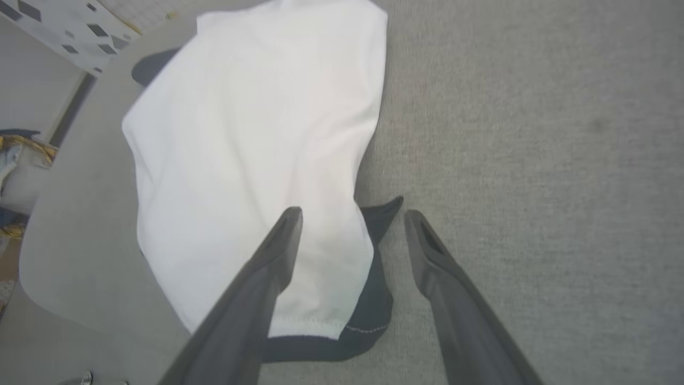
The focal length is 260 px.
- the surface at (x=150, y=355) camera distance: 23.7 centimeters
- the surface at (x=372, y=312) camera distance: 13.6 centimeters
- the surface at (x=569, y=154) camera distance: 13.7 centimeters
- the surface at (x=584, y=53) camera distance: 14.9 centimeters
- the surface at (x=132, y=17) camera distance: 98.9 centimeters
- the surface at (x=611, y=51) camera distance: 14.3 centimeters
